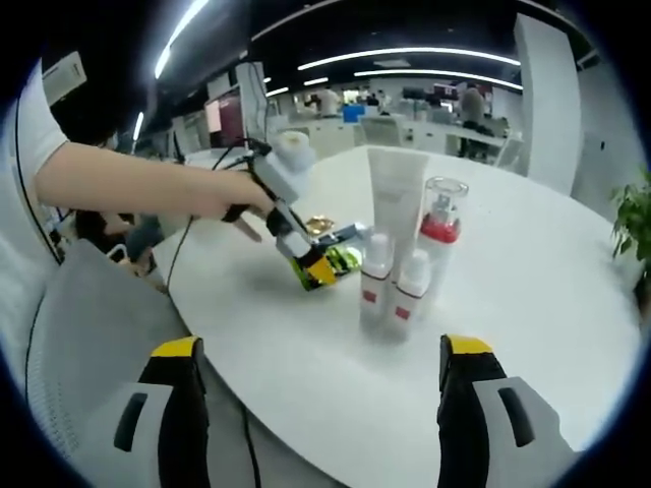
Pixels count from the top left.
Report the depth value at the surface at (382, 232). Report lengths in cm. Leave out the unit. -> 23.0
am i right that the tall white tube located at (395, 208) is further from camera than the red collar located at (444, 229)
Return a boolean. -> True
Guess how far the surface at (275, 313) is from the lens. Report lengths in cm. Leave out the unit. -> 28.3
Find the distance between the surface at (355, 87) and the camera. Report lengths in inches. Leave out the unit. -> 170.9
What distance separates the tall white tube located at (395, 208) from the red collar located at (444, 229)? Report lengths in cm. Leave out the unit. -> 5.5
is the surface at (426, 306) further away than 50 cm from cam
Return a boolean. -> False
